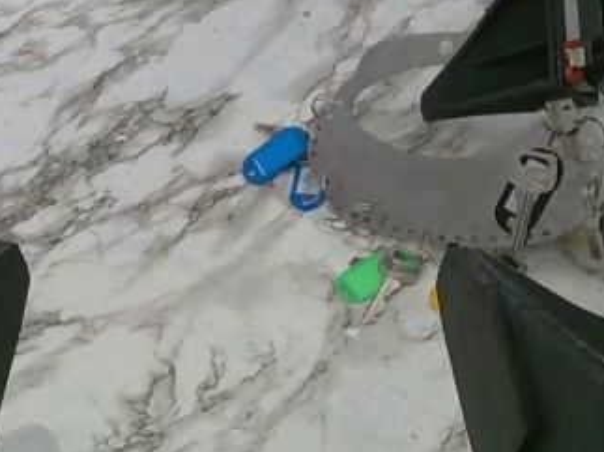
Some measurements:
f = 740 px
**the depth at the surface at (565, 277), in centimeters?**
41.8

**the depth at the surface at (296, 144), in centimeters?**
47.8

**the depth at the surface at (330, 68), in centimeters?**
53.9

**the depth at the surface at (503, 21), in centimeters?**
37.6

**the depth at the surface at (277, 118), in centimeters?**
51.1

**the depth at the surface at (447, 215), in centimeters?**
43.0

